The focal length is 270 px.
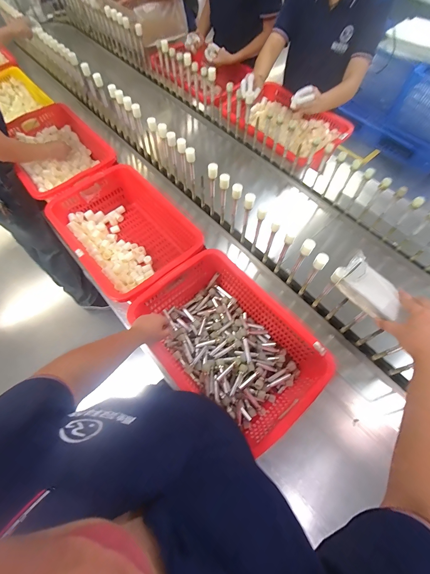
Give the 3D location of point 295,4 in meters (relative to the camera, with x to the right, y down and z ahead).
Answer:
(0.303, -1.065, 1.006)

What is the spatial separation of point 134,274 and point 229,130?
0.696 m

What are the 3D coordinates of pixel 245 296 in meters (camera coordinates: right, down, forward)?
(0.097, 0.029, 0.853)

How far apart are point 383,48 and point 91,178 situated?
7.043 ft

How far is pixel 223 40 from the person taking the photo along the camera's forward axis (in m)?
1.286

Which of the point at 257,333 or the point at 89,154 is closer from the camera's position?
the point at 257,333

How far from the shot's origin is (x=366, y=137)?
80.64 inches

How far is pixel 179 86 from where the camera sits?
3.789 ft

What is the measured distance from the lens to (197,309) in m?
0.907

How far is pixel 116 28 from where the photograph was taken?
4.045 feet

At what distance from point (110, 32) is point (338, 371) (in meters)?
1.810

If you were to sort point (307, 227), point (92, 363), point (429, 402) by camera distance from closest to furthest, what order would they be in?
1. point (429, 402)
2. point (92, 363)
3. point (307, 227)

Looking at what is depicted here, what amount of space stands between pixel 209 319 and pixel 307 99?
2.552 ft

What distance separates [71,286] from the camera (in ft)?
4.766

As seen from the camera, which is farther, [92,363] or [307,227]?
[307,227]

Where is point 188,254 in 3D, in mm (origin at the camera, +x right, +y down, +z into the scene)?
(-82, -101, 839)

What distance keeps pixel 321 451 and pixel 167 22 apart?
195.9 cm

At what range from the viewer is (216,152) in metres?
1.173

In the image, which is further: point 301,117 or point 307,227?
point 301,117

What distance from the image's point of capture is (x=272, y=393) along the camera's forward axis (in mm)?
803

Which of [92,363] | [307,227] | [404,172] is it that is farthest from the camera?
[404,172]

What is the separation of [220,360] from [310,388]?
256 millimetres

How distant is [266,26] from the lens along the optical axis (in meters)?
1.156
